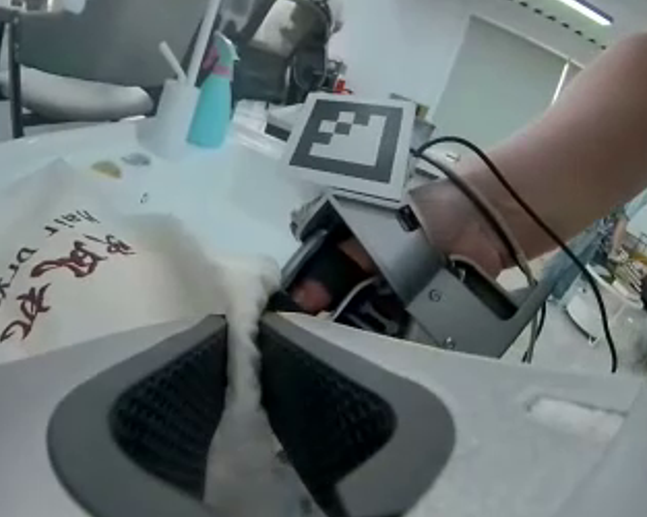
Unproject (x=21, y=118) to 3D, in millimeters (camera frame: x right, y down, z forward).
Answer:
(-639, -256, 422)

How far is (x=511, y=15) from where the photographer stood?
3130 millimetres

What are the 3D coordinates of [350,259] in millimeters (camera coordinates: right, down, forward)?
(13, 1, 155)

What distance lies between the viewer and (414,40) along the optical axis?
347.0cm

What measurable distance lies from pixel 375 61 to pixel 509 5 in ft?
6.51

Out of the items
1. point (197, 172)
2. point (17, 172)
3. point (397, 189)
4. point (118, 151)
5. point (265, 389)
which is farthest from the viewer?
point (197, 172)

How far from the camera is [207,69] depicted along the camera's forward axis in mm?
454

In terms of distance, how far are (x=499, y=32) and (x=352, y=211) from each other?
479.3 centimetres

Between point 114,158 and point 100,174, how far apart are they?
47 millimetres

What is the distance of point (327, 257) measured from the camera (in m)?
0.15

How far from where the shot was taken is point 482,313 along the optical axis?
150 millimetres

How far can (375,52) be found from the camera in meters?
3.61

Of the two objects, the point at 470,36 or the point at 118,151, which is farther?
the point at 470,36

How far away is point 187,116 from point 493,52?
4.56 metres

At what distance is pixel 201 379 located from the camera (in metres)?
0.10

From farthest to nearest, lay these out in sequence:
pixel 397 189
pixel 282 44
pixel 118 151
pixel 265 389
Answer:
pixel 282 44, pixel 118 151, pixel 397 189, pixel 265 389

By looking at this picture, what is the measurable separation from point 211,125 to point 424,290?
0.48m

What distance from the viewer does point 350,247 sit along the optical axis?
0.15 meters

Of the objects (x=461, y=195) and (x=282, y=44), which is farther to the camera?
(x=282, y=44)

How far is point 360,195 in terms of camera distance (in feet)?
0.47

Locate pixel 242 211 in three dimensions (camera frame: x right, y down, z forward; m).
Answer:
(-0.164, -0.091, 0.628)

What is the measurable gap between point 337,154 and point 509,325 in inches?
4.47

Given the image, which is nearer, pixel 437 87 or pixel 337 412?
pixel 337 412
